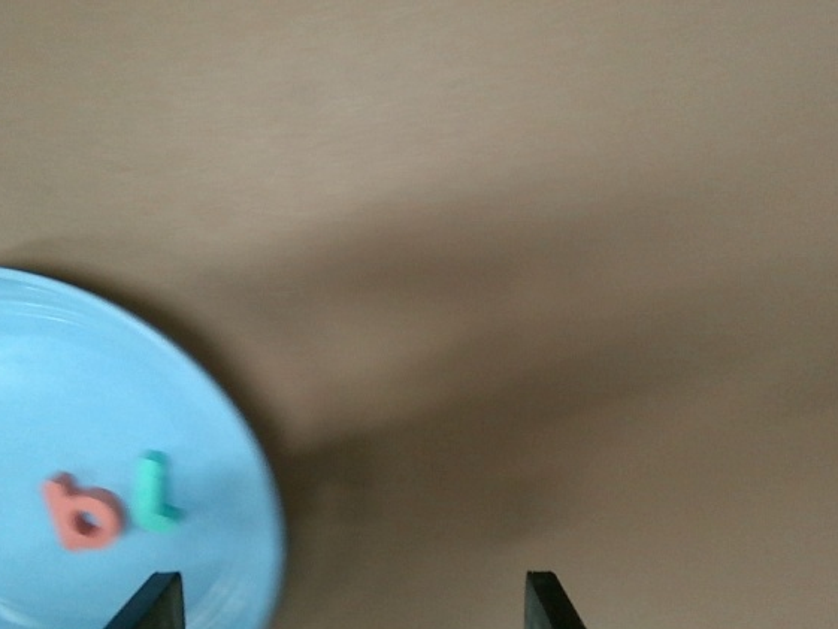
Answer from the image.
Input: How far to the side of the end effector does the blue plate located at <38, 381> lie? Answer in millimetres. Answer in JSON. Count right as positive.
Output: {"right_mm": -124}
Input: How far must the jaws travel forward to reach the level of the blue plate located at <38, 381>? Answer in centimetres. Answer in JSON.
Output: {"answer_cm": 5.8}
